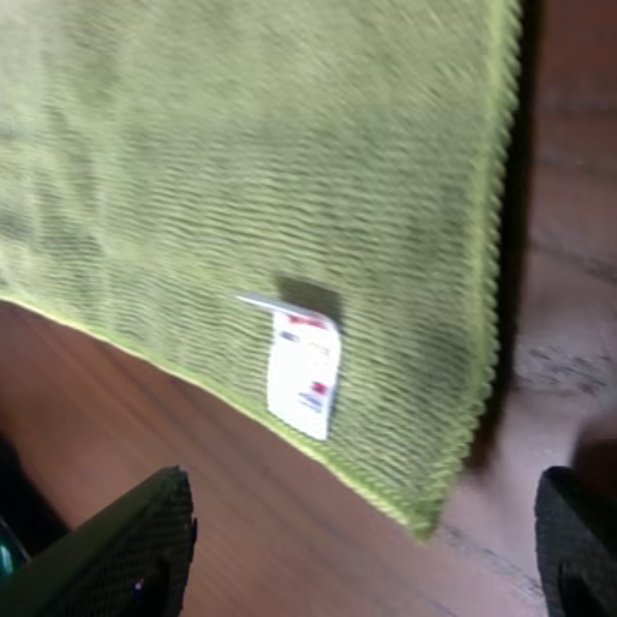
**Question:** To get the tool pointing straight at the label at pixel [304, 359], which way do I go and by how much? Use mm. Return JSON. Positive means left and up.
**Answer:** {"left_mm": 13, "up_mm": 5}

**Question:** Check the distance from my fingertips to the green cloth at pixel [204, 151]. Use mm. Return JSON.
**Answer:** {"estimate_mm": 96}

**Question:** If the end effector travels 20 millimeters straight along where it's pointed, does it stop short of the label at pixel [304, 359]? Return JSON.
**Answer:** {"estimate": true}

